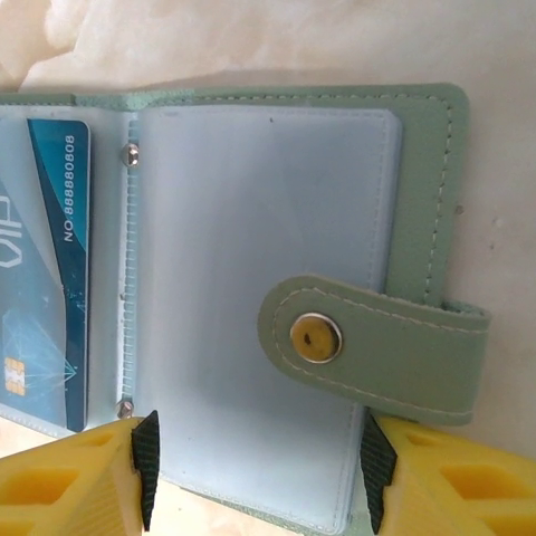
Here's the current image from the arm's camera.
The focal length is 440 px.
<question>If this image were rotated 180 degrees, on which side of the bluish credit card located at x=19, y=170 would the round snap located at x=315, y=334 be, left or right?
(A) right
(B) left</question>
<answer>B</answer>
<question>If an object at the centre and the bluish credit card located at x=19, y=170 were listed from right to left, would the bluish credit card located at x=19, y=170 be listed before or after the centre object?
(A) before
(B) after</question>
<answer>B</answer>
